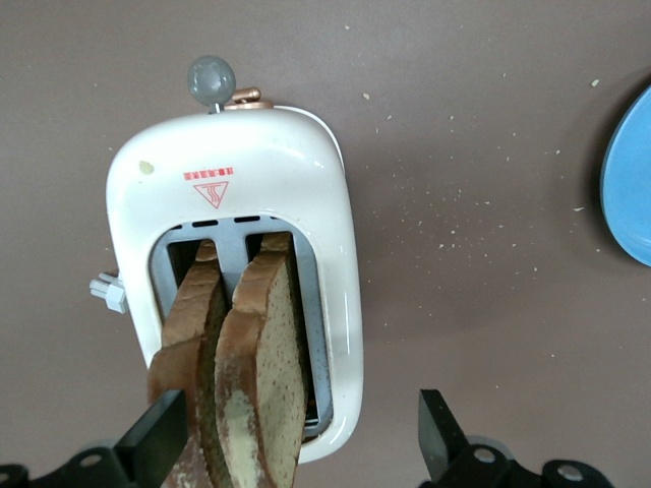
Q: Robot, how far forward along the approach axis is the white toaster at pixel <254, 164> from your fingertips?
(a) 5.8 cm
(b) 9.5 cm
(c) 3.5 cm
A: (c)
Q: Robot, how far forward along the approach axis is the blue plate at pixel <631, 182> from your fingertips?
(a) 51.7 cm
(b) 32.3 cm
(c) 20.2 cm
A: (c)
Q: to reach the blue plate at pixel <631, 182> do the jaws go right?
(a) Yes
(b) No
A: (a)
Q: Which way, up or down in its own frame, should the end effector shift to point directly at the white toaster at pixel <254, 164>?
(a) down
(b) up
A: (b)
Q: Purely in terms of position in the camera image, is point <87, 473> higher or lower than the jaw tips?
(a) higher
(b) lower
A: (b)
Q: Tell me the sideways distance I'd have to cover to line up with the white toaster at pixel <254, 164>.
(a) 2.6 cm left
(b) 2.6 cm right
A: (a)
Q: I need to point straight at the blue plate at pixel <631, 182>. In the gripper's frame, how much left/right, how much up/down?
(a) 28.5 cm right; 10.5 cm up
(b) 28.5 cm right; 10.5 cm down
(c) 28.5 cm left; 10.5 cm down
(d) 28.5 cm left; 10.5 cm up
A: (a)
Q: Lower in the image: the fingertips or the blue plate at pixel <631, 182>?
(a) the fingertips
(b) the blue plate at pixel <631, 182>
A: (a)
